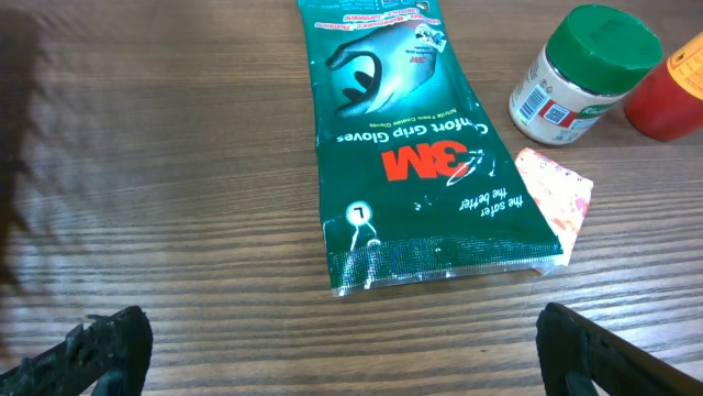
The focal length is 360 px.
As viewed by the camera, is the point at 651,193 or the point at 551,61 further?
the point at 651,193

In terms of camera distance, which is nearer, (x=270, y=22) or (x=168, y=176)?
(x=168, y=176)

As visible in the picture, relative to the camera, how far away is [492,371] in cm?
20.8

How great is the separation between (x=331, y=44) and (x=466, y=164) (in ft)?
0.519

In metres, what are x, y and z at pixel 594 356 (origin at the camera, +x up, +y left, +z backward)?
(-0.033, -0.051, -0.075)

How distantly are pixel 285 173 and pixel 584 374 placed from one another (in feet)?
0.697

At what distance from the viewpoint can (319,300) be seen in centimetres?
21.7

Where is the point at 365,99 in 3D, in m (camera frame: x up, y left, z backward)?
(0.076, -0.009, -0.273)

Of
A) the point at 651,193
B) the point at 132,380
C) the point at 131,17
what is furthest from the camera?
the point at 131,17

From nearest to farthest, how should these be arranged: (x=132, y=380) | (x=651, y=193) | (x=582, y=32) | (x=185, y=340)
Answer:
(x=132, y=380) → (x=185, y=340) → (x=582, y=32) → (x=651, y=193)

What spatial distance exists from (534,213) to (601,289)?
7.7 centimetres

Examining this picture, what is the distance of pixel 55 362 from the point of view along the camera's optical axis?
6.5 centimetres

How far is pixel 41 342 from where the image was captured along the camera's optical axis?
0.190 m

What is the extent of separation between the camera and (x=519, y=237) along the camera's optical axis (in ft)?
0.713

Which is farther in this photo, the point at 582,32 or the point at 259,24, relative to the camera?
the point at 259,24

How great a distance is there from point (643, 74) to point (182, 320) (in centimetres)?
32.6

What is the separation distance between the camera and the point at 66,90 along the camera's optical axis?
0.884ft

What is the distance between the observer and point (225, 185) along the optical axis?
247 mm

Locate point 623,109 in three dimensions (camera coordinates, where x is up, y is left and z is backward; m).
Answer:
(0.083, -0.252, -0.329)

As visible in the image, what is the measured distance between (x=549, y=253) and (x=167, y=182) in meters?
0.252

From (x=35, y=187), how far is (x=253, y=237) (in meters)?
0.147

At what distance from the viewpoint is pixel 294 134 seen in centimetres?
27.3

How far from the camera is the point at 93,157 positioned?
245 millimetres
